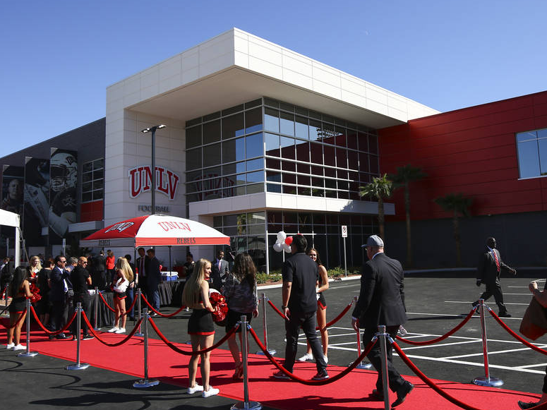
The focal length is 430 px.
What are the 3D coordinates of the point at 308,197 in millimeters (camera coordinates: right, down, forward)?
(2145, -436, 26431)

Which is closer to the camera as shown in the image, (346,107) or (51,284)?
(51,284)

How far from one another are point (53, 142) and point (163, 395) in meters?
37.8

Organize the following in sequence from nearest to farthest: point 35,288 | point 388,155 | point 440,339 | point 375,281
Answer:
point 375,281, point 440,339, point 35,288, point 388,155

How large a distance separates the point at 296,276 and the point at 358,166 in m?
27.0

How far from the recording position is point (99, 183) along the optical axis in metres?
31.6

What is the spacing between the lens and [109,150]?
28335 millimetres

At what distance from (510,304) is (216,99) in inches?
774

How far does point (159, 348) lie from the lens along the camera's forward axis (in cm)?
913

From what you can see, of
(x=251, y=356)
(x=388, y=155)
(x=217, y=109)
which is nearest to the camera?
(x=251, y=356)

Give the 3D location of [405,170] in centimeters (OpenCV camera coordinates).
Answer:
(976, -256, 3133)

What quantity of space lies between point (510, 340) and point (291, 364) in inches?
182

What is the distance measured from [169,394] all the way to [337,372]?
244 cm

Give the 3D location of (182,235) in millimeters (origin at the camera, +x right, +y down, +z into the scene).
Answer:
(-2853, 959, 13942)

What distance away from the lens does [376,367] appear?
492 centimetres

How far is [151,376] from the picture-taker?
6987 mm

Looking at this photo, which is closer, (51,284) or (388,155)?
(51,284)

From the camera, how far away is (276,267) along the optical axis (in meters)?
25.4

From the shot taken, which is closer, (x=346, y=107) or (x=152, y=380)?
(x=152, y=380)

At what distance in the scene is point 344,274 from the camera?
26.6 m

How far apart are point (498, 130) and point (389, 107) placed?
756 cm

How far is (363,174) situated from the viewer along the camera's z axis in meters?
32.6

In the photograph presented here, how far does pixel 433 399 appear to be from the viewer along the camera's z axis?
5217 mm
